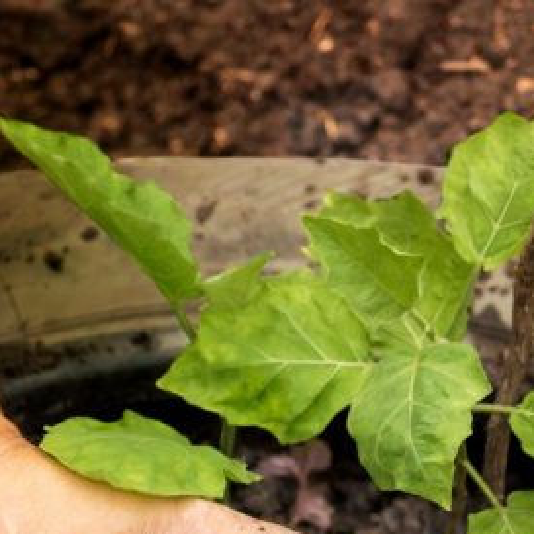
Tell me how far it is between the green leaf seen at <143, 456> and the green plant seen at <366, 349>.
approx 7.1 cm

